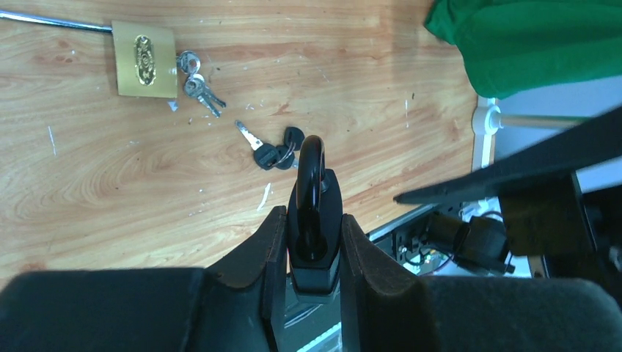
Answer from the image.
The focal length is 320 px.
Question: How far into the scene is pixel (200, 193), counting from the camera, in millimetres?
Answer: around 319 millimetres

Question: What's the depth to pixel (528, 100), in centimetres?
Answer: around 61.4 centimetres

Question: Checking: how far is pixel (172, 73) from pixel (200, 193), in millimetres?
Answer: around 117 millimetres

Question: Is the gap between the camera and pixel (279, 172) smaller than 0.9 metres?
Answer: yes

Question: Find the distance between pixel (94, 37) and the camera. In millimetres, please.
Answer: around 243 millimetres

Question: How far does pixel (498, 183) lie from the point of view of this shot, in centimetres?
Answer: around 16.0 centimetres

